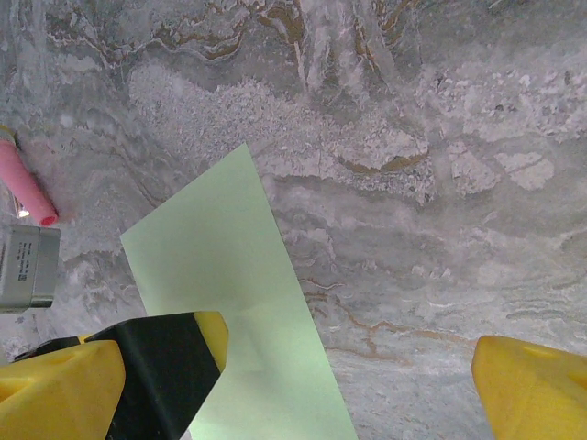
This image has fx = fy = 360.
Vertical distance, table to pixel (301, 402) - 0 mm
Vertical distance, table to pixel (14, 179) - 25 mm
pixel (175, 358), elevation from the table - 61 mm
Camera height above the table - 138 mm
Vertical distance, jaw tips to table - 75 mm
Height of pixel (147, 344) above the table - 71 mm
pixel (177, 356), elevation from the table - 60 mm
